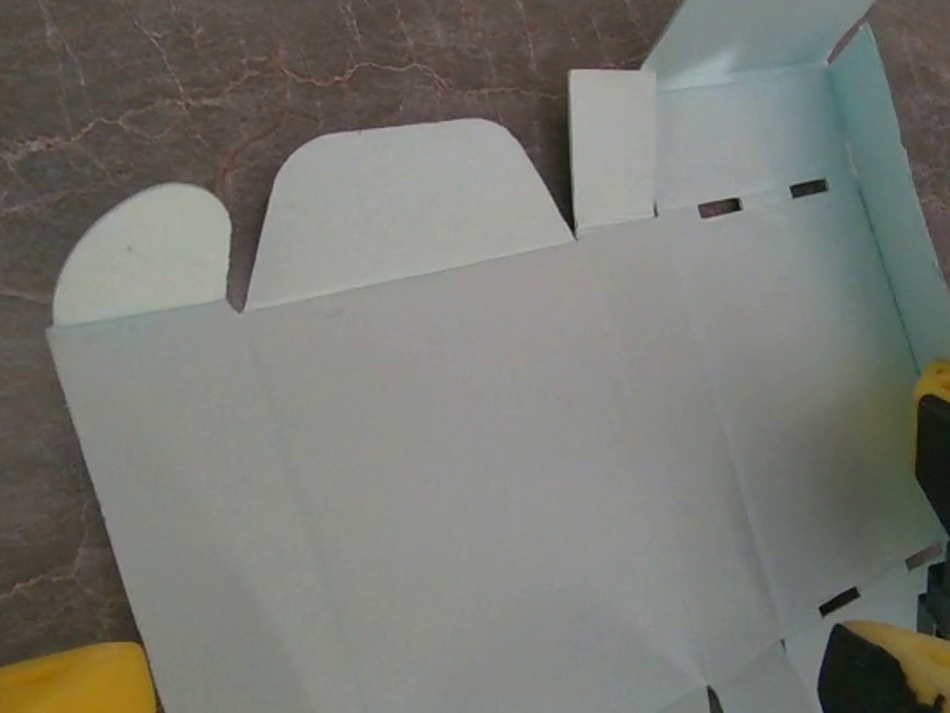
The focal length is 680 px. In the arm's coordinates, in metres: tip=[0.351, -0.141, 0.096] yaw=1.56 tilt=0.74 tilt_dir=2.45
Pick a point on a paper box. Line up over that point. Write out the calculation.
Paper box: at (504, 481)
Spot straight below the gripper: (319, 582)
Offset right in the image ≈ 0.052 m
Offset up in the image ≈ 0.024 m
Image right, in the arm's axes = (cos(yaw), sin(yaw)) = (cos(1.56), sin(1.56)) = (0.011, 1.000)
Image up, in the arm's axes = (-sin(yaw), cos(yaw)) = (-1.000, 0.011)
Move = offset right × image right + offset up × image up = 0.052 × (0.011, 1.000) + 0.024 × (-1.000, 0.011) = (-0.023, 0.052) m
Target = tip + move = (0.351, -0.141) + (-0.023, 0.052) = (0.328, -0.089) m
Length of the move = √((-0.023)² + 0.052²) = 0.057 m
Lined up already (within 0.02 m)? 0.057 ≥ 0.02, so no
